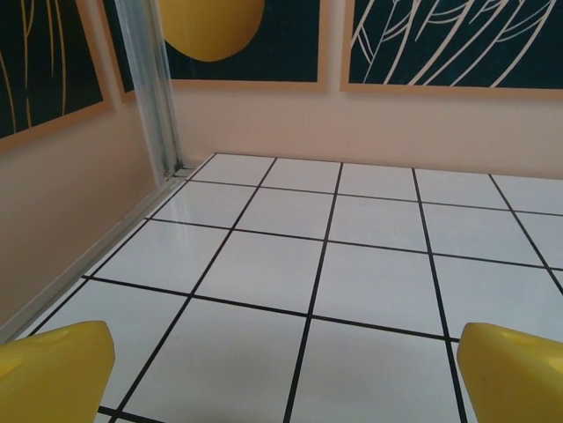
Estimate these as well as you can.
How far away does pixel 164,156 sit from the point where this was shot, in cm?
55.1 centimetres.

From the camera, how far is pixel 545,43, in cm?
39.4 centimetres.

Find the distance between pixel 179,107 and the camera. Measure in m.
0.533 metres.

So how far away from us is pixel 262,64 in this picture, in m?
0.475 metres.

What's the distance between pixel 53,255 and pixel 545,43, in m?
0.590 metres.

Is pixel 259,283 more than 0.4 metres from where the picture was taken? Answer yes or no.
No.

